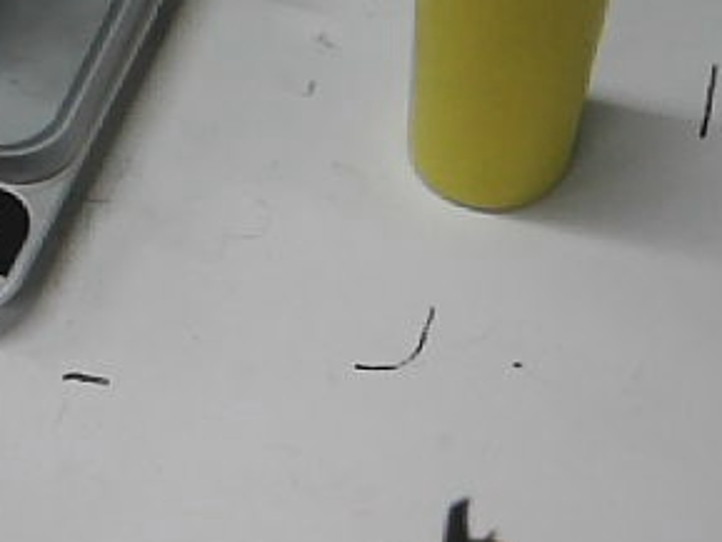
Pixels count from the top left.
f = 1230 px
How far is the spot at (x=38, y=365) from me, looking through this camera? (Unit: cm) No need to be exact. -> I'd estimate 43 cm.
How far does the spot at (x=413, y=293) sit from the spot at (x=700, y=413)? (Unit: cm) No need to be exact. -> Approximately 11 cm.
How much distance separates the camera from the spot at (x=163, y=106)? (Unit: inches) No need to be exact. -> The camera is 19 in from the spot at (x=163, y=106).
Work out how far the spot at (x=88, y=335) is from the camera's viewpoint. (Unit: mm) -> Depth: 433 mm.
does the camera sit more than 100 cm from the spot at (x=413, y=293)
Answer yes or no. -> no
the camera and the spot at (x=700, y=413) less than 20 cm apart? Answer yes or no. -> no
